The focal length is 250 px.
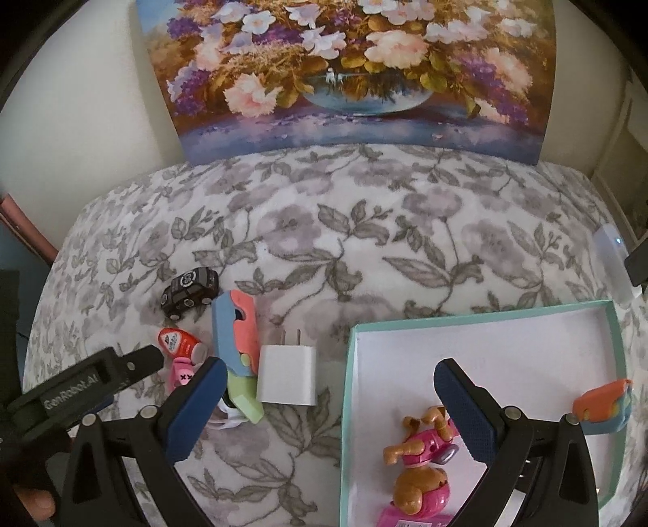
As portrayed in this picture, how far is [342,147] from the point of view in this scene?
1.021 feet

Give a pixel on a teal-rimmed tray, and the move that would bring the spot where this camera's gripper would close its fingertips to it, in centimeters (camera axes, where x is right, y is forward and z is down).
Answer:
(466, 320), offset (9.9, 3.1, -1.1)

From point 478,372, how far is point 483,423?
122 millimetres

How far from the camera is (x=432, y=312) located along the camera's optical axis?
19.2cm

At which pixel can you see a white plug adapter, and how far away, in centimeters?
(288, 375), 16.0 centimeters

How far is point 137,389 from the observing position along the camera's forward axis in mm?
189

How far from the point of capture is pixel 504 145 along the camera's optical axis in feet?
0.844

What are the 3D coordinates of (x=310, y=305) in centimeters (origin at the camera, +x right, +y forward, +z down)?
(-1.6, 20.8, 1.7)

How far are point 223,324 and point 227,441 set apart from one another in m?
0.100

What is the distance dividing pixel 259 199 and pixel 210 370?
0.239m

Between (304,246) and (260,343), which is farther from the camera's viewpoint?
(304,246)

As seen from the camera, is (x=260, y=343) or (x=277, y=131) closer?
(x=260, y=343)

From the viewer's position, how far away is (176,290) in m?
0.206

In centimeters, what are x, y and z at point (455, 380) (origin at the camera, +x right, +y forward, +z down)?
(5.0, 8.3, 3.7)

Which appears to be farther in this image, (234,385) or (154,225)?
(154,225)

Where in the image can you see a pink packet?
(399, 517)

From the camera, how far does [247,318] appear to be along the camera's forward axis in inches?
7.55

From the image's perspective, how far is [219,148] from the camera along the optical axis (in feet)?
1.082

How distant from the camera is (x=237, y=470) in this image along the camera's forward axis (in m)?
0.150

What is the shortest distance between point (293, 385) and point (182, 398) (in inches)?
3.69
